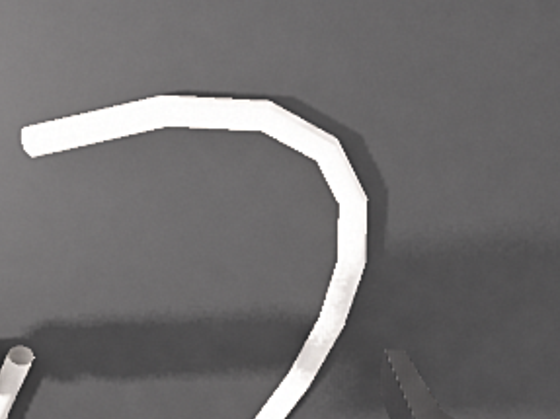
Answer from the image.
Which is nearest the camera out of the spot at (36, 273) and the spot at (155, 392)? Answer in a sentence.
For the spot at (36, 273) versus the spot at (155, 392), closer to the camera is the spot at (36, 273).
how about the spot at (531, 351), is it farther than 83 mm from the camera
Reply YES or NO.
YES.
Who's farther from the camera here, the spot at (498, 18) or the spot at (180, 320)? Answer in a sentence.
Given the spot at (498, 18) and the spot at (180, 320), the farther one from the lens is the spot at (180, 320).
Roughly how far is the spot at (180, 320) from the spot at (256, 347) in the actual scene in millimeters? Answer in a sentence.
The distance separating the spot at (180, 320) and the spot at (256, 347) is roughly 22 mm.
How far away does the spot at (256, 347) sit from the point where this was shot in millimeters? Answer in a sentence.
The camera is separated from the spot at (256, 347) by 131 mm.
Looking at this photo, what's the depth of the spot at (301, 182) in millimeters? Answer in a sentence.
Measured from the camera, the spot at (301, 182) is 111 mm away.
